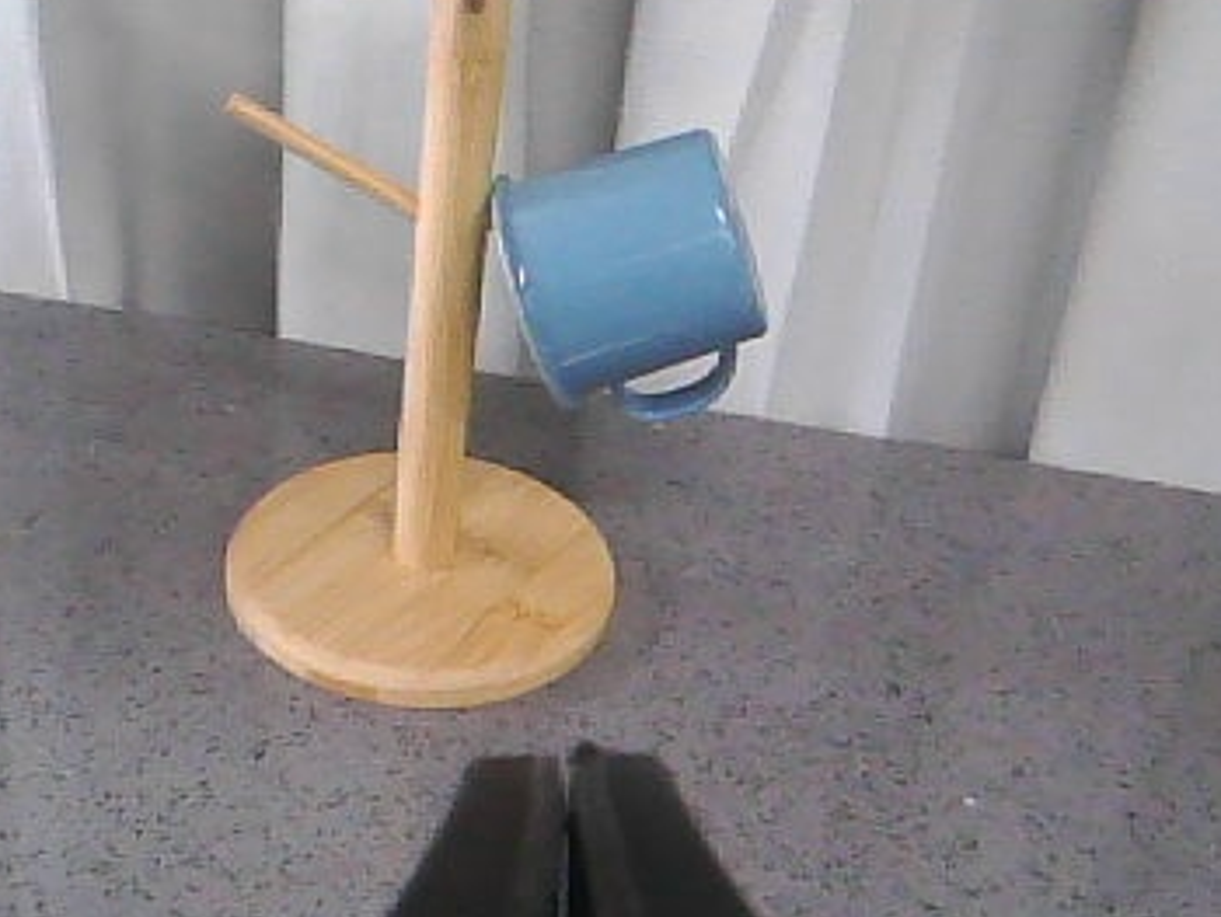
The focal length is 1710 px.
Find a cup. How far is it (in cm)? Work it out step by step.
Pixel: (626, 252)
Endpoints: (522, 317), (751, 255)
Apparent size = √((751 - 522)² + (317 - 255)²) = 237 px
Actual size ≈ 6.8 cm
Distance = focal length × actual size / apparent size = 1710 × 6.8 / 237 = 49.1 cm
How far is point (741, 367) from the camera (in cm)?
69.7
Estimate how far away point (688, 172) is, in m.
0.496
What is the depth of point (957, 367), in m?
0.698
